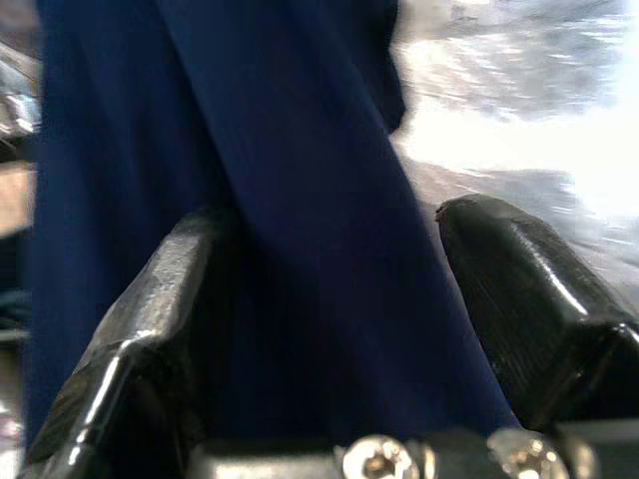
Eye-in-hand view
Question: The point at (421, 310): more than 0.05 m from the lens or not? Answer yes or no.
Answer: Yes.

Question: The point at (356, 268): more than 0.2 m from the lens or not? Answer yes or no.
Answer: No.

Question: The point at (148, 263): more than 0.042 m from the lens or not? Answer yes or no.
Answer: Yes.

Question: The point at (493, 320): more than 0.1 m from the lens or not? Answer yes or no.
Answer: No.

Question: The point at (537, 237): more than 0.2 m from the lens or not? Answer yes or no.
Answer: No.

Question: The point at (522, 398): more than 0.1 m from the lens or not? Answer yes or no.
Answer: No.

